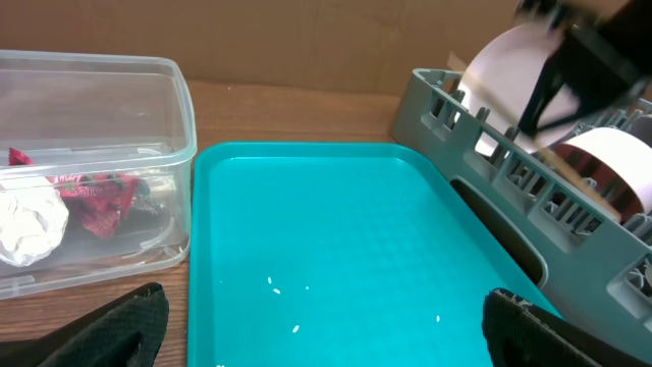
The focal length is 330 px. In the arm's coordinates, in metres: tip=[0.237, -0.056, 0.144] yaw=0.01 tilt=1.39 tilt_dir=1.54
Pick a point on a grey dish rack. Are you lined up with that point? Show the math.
Grey dish rack: pixel (589, 253)
Where the gripper would land if it went straight down: below the picture
Error right in the picture ≈ 0.245 m
Error up in the picture ≈ 0.132 m
Picture right, in the arm's axes = (cos(yaw), sin(yaw)) = (cos(0.01), sin(0.01)) = (1.000, 0.010)
Picture up, in the arm's axes = (-sin(yaw), cos(yaw)) = (-0.010, 1.000)
Move = error right * picture right + error up * picture up = 0.245 * (1.000, 0.010) + 0.132 * (-0.010, 1.000) = (0.244, 0.134) m
New position = tip + move = (0.237, -0.056) + (0.244, 0.134) = (0.481, 0.078) m
Distance to move = sqrt(0.244^2 + 0.134^2) = 0.278 m
Lined up (within 0.02 m)? 0.278 >= 0.02, so no
